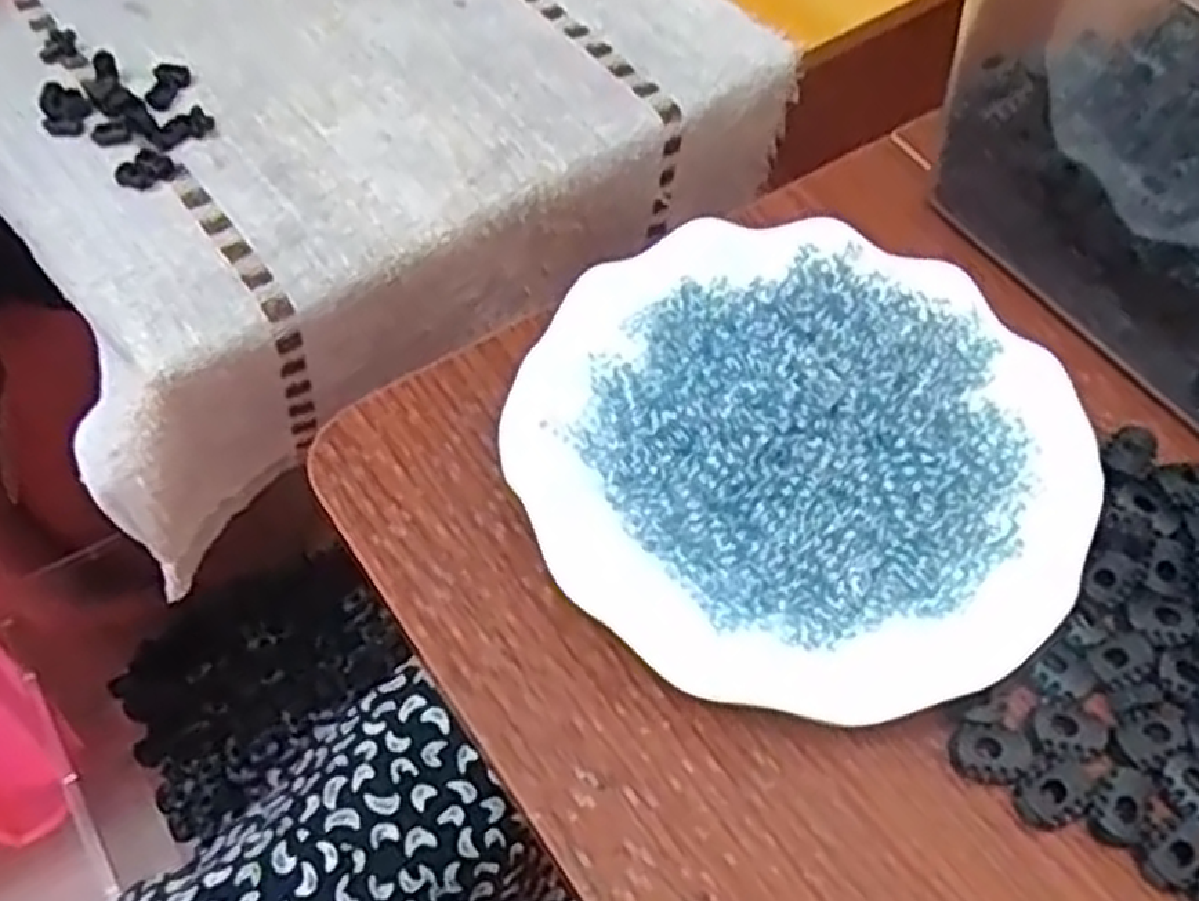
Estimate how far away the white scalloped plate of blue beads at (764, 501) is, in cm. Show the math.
Endpoints: (501, 472), (1104, 472)
Actual span ≈ 19.9 cm
Apparent span = 1104 - 501 = 603 px
Focal length ≈ 1090 px
Depth = focal length × actual span / apparent span = 1090 × 19.9 / 603 = 36.0 cm
